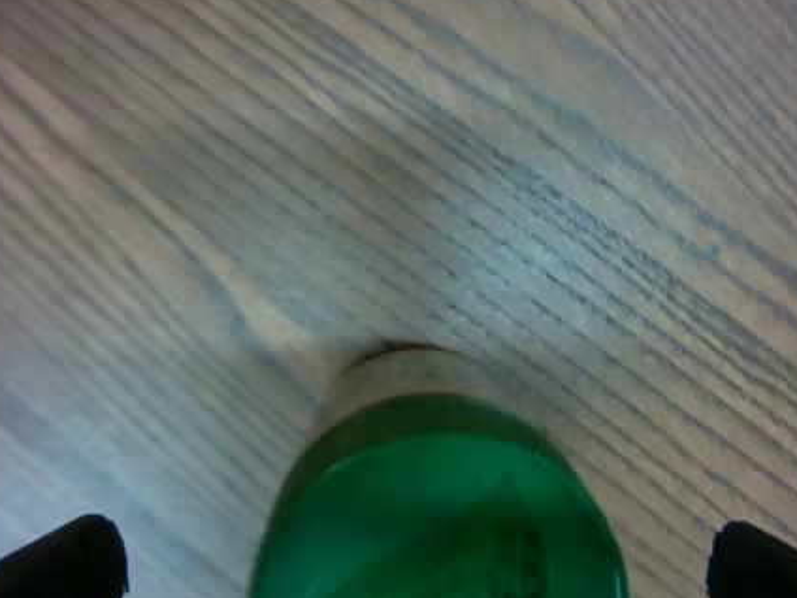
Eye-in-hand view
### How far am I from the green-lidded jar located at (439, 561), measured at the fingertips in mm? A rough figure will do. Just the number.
7

